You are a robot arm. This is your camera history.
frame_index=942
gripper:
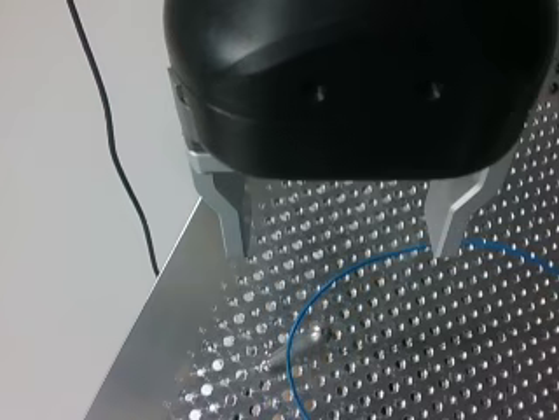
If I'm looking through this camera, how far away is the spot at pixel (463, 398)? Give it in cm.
about 44.1 centimeters

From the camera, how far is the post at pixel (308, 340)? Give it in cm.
about 43.3 centimeters

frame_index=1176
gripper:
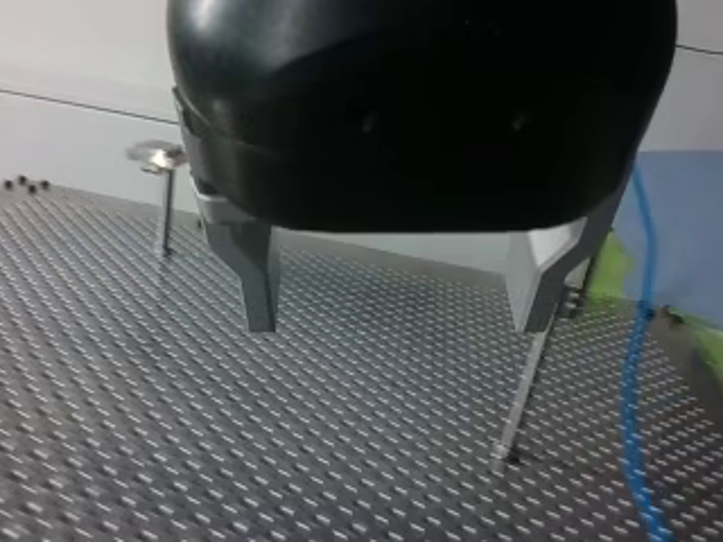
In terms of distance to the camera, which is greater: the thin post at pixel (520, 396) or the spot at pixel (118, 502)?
the thin post at pixel (520, 396)

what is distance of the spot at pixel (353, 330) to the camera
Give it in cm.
about 60.2 centimeters

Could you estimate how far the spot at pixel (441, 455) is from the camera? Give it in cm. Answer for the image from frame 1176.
about 44.4 centimeters

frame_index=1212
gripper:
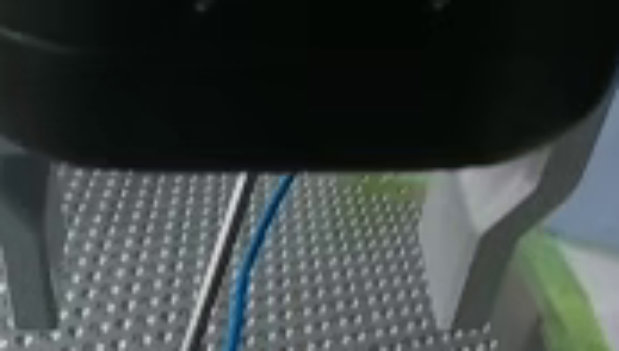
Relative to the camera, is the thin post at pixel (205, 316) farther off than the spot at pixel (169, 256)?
no

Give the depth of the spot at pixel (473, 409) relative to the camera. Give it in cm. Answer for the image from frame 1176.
about 50.8 centimeters

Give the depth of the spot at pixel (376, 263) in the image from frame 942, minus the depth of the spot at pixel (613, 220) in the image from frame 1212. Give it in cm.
-56.7 centimeters

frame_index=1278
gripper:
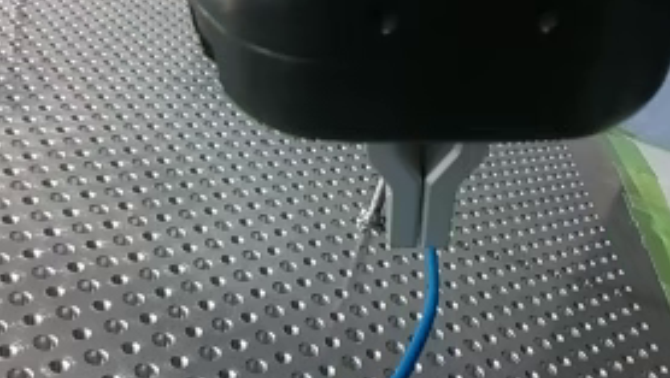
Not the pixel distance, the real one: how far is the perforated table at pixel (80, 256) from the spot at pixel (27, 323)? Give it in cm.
about 4.7 centimeters

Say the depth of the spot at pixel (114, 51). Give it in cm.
about 56.7 centimeters

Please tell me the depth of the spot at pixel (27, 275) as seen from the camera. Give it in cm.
about 31.8 centimeters

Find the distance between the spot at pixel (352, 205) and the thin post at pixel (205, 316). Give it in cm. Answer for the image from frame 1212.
about 31.6 centimeters

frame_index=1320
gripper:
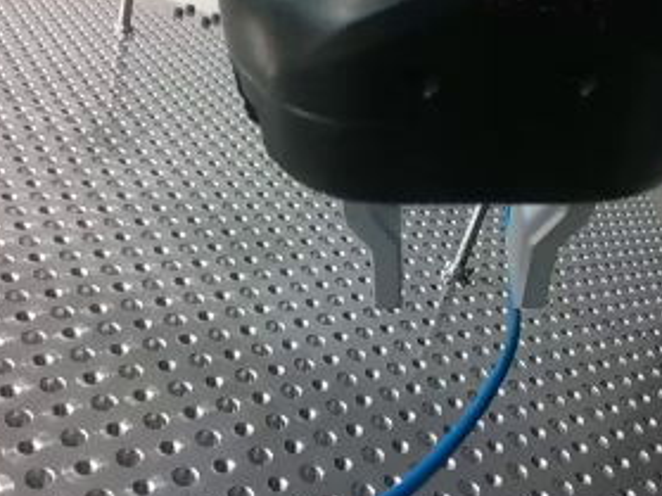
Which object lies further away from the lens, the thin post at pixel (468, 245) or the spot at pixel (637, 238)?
the spot at pixel (637, 238)

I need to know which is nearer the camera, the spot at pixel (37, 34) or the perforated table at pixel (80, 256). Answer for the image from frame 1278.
the perforated table at pixel (80, 256)

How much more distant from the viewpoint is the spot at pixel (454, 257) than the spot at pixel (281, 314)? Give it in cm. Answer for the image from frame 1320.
about 10.4 centimeters

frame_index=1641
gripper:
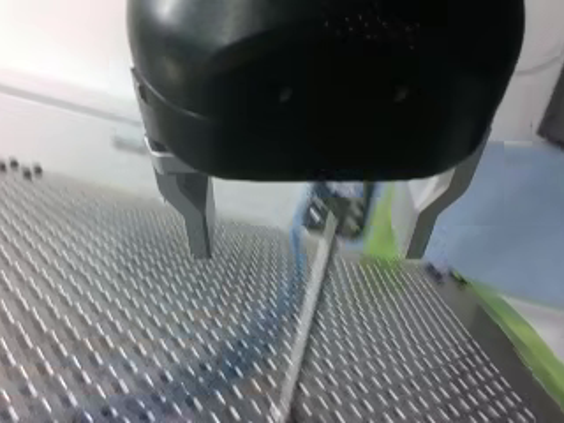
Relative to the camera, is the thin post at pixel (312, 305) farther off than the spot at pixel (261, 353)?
no

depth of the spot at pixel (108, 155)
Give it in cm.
about 110.8 centimeters

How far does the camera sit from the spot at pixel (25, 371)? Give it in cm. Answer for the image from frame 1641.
about 27.0 centimeters

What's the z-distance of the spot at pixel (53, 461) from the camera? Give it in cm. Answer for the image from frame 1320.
about 24.4 centimeters

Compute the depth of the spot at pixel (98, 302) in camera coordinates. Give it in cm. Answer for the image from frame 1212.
about 50.1 centimeters

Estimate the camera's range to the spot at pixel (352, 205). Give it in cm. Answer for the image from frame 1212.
about 75.8 centimeters

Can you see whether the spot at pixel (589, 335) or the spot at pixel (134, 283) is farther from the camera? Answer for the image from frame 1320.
the spot at pixel (589, 335)

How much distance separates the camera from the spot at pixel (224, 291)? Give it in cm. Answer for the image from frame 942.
about 43.8 centimeters

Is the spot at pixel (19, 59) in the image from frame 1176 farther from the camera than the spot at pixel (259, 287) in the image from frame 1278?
yes

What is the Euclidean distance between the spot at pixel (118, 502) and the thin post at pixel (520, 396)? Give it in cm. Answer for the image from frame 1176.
about 25.1 centimeters

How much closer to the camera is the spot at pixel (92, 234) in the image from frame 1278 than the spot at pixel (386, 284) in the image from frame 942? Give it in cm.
10.9 centimeters

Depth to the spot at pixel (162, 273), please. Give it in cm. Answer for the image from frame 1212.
about 55.4 centimeters

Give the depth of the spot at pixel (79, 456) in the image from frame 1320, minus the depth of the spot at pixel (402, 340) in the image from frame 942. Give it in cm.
-20.1 centimeters

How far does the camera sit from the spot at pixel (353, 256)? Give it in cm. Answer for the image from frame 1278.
about 40.5 centimeters

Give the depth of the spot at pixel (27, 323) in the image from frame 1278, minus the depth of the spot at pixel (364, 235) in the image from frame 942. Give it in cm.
-17.9 centimeters

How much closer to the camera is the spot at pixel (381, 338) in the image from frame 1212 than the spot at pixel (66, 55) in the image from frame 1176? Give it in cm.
76.1 centimeters

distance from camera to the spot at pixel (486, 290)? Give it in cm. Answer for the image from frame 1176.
about 77.2 centimeters

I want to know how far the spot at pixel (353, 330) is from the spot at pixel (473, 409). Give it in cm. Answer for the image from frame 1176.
about 13.9 centimeters

